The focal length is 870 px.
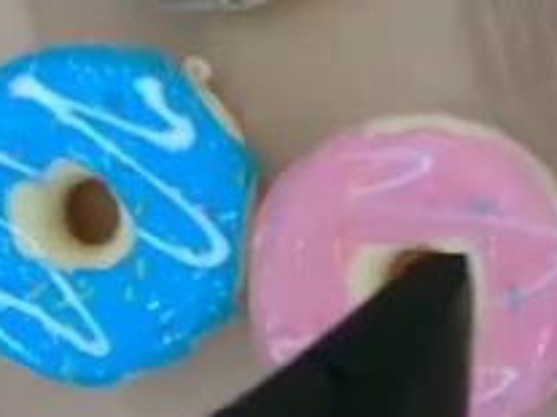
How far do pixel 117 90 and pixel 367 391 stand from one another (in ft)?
0.50

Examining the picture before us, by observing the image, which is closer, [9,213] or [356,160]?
[356,160]

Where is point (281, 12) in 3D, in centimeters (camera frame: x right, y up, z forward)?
(0.1, 5.0, 22.5)

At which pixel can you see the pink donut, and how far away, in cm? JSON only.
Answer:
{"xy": [509, 227], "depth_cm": 18.3}

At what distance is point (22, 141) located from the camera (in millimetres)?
217

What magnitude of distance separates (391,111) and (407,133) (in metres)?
0.03

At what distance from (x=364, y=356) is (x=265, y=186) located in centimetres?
15.7

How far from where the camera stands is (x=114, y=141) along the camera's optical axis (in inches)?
8.28

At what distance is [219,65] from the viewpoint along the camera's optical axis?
9.09 inches

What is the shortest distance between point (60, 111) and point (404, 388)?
16.0cm

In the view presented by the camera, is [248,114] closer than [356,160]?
No

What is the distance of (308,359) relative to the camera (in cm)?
7.5

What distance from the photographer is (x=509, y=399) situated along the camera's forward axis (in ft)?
0.62

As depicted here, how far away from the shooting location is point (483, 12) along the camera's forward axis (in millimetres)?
209

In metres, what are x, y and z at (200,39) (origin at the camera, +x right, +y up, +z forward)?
(-0.019, 0.043, 0.232)

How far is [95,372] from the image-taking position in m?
0.22

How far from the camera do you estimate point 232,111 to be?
0.758 ft
